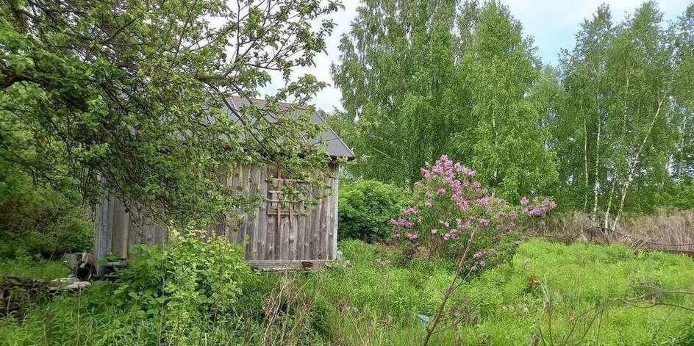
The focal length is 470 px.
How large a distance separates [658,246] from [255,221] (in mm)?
10888

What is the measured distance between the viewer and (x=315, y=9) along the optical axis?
14.4 feet

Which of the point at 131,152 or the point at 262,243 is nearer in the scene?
the point at 131,152

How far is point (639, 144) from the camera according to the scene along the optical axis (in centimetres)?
1688

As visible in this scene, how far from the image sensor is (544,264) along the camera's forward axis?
9414 mm

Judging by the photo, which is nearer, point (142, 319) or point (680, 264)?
point (142, 319)

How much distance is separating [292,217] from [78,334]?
659cm

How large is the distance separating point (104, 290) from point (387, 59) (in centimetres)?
1557

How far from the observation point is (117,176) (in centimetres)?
436

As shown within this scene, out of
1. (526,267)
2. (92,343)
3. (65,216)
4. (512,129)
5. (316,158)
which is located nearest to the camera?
(92,343)

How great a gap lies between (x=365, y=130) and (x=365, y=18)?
16673 mm

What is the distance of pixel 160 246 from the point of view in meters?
6.48

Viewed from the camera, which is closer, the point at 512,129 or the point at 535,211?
the point at 535,211

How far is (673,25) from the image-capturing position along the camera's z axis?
17.6m

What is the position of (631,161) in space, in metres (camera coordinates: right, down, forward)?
(10.33, -0.43, 17.19)

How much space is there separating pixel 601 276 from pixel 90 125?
8.01m

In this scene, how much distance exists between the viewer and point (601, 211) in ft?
58.3

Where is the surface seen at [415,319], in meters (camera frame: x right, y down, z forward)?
(0.77, 1.66, 5.37)

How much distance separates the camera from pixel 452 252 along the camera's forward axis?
28.7 feet

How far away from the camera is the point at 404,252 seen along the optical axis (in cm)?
922

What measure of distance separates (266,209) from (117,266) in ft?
8.43

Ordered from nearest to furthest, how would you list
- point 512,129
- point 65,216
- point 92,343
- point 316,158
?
point 92,343 < point 316,158 < point 65,216 < point 512,129

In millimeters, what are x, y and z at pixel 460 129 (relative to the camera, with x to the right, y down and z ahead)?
(4501, -1719, 18781)
